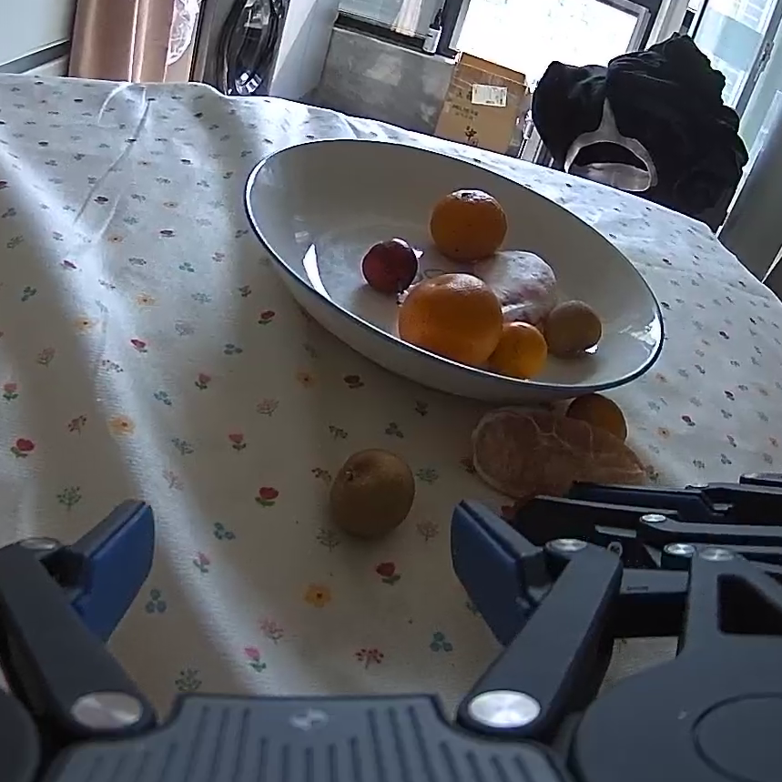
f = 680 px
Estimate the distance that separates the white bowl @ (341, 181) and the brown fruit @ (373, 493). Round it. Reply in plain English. I'd say 0.21 m.
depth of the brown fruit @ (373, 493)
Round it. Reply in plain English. Depth: 0.20 m.
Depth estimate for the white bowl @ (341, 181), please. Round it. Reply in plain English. Roughly 0.36 m.
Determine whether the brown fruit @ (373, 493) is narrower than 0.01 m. no
